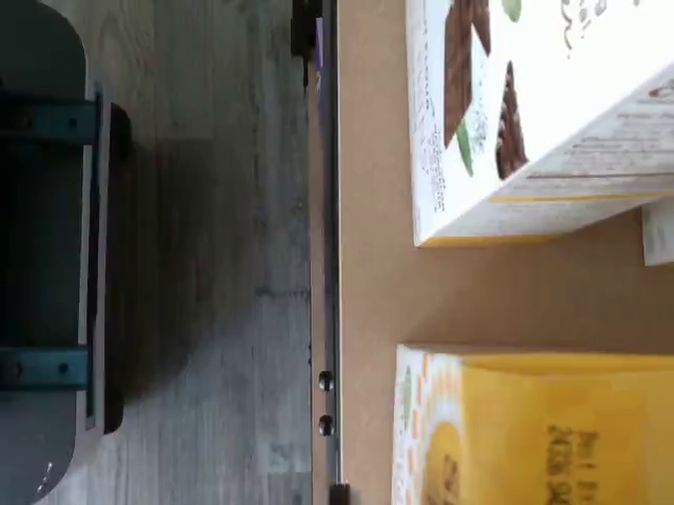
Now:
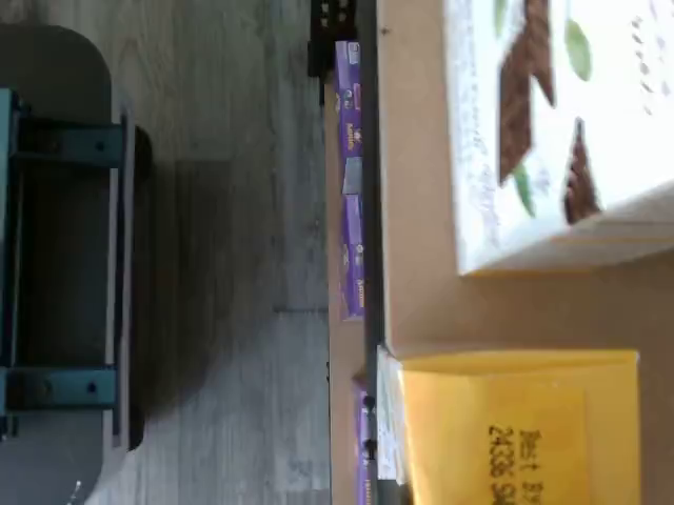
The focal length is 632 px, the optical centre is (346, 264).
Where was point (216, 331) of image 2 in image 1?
[197, 314]
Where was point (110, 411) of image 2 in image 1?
[83, 393]
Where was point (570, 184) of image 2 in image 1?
[500, 134]
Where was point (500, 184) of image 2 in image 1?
[446, 145]
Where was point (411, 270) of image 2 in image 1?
[366, 241]
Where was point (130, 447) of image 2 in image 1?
[106, 429]
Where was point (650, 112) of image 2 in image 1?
[570, 45]
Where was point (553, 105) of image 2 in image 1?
[488, 53]
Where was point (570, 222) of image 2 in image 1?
[501, 176]
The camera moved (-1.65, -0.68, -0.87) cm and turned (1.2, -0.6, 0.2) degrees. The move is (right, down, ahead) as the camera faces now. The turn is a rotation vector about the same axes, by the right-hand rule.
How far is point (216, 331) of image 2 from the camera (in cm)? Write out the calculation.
In image 1: (197, 314)
Lens distortion: small
With the camera's turn undone = (197, 314) rotated by (-1.2, 0.6, -0.2) degrees = (204, 328)
Shift in x = 204 - 216 = -12 px
Pixels from centre = 204 - 346 = -142 px
Depth = (focal length * move right - pixels from centre * move ahead) / shift = (632 * (-1.65) - (-142) * (-0.87)) / (-12) = (-1042.8 - 123.54) / (-12) = -1166.34 / (-12) = 97.2 cm
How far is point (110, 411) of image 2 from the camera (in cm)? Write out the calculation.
In image 1: (83, 393)
Lens distortion: small
With the camera's turn undone = (83, 393) rotated by (-1.2, 0.6, -0.2) degrees = (90, 407)
Shift in x = 90 - 110 = -20 px
Pixels from centre = 90 - 346 = -256 px
Depth = (focal length * move right - pixels from centre * move ahead) / shift = (632 * (-1.65) - (-256) * (-0.87)) / (-20) = (-1042.8 - 222.72) / (-20) = -1265.52 / (-20) = 63.3 cm
